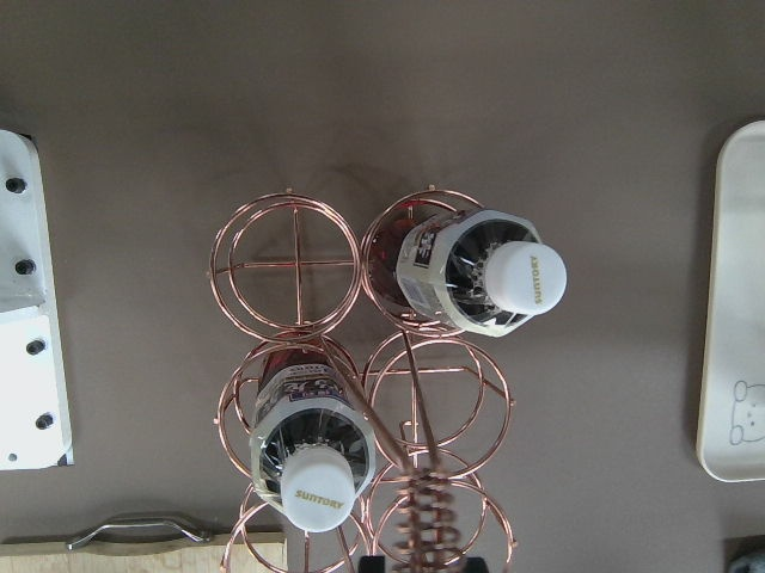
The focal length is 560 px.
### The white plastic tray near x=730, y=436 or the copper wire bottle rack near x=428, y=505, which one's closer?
the copper wire bottle rack

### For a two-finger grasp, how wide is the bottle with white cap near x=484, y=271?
6.0cm

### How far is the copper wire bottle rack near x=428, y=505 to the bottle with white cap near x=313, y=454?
9.1cm

